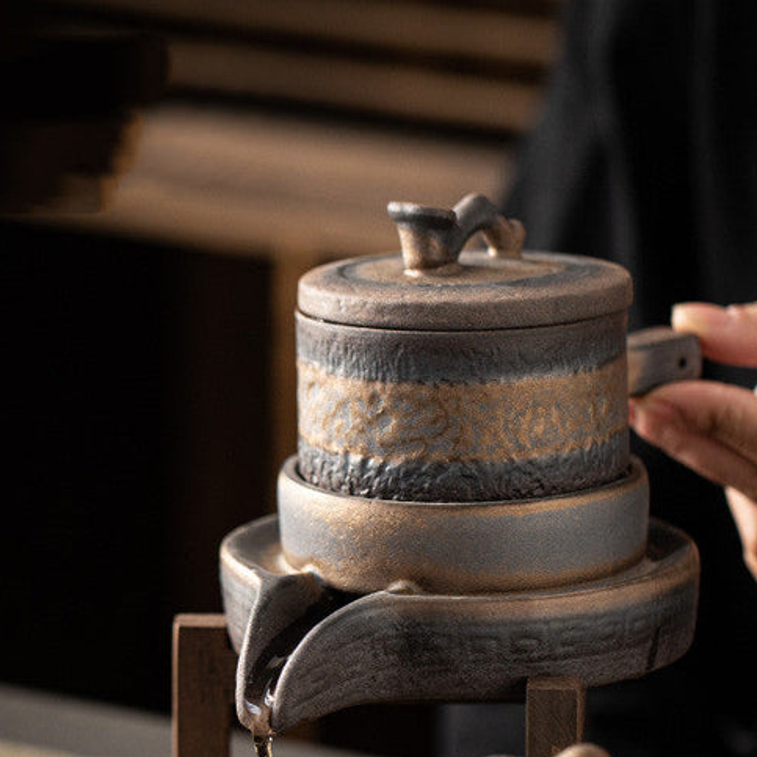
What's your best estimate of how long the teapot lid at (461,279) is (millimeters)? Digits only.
83
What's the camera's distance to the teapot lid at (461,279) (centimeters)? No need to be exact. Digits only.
63
